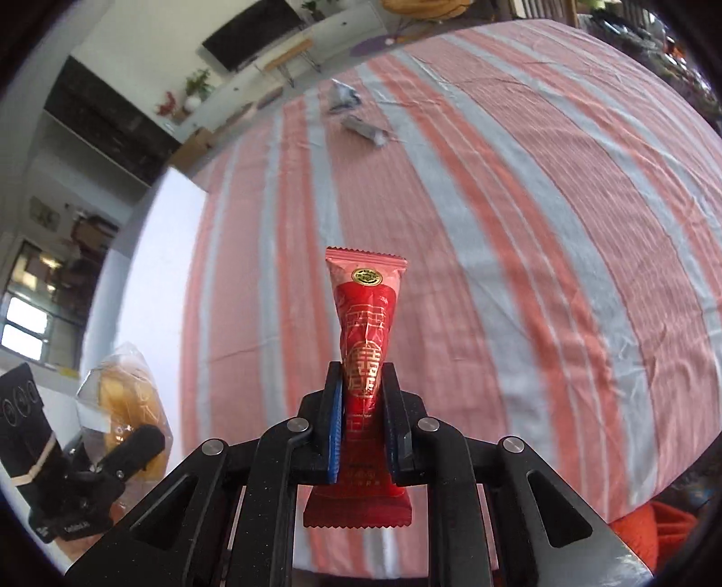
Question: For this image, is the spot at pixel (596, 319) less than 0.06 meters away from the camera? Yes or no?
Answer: no

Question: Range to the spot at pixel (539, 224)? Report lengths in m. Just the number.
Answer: 0.172

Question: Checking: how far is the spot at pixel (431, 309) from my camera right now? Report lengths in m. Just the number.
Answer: 0.191

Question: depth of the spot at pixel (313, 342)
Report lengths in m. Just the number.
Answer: 0.226

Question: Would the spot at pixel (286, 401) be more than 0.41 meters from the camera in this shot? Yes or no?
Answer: no

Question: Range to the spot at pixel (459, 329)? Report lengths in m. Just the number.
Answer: 0.176

